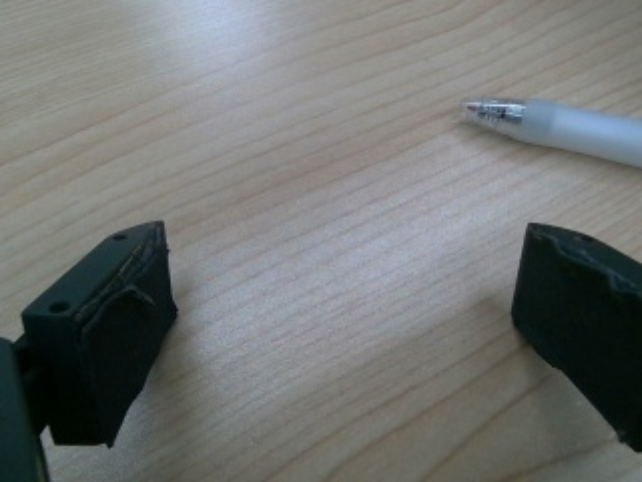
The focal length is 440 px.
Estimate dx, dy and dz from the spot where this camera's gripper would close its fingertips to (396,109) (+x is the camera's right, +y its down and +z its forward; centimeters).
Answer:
(1.8, -4.1, 1.7)

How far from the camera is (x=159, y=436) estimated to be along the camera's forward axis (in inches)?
3.48

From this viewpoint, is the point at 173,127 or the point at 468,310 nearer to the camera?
the point at 468,310

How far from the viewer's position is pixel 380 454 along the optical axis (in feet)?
0.291

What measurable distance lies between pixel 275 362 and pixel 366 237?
3.8cm

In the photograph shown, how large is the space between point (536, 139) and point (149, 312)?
0.108 meters

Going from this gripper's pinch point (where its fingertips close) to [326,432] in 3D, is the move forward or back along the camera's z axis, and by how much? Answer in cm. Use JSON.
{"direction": "back", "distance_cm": 2.2}

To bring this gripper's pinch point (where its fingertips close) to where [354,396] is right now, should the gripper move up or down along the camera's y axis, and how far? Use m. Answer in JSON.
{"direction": "down", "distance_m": 0.031}

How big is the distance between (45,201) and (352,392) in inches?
3.64

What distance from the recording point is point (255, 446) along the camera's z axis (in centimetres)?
8.9

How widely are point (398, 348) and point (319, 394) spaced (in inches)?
0.80

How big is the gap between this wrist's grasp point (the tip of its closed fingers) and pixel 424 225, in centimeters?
2.3

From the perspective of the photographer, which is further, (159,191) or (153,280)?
(159,191)

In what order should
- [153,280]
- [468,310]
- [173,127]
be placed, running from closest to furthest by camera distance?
[153,280] < [468,310] < [173,127]

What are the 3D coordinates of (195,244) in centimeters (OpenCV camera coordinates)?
(-3.2, 0.1, 10.8)

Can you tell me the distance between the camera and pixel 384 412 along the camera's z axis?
92 mm

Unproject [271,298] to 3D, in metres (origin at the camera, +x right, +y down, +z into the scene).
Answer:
(-0.012, 0.013, 0.103)

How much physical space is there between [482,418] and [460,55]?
10.8cm

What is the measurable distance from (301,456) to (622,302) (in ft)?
0.208

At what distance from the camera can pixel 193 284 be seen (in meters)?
0.103

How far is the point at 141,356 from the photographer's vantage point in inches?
2.91

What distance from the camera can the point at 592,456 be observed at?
90 millimetres

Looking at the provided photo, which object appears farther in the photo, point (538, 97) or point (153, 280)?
point (538, 97)

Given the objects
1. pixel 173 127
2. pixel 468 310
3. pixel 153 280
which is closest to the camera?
pixel 153 280

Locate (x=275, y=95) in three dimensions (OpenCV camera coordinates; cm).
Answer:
(-1.4, -4.4, 13.0)

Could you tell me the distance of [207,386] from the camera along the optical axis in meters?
0.093

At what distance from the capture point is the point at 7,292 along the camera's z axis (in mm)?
101
